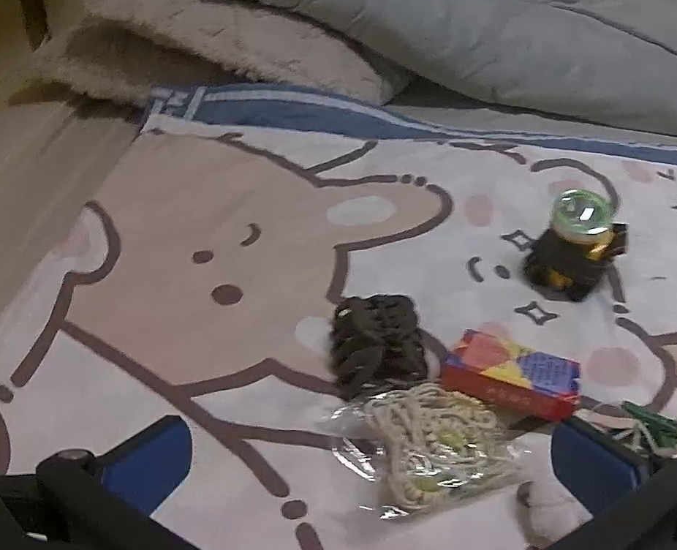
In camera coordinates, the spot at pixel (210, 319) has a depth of 40.0 cm.
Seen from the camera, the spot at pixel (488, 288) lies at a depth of 44.3 cm.
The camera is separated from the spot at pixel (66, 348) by 35.2 cm.
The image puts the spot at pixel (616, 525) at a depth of 6.7 cm.
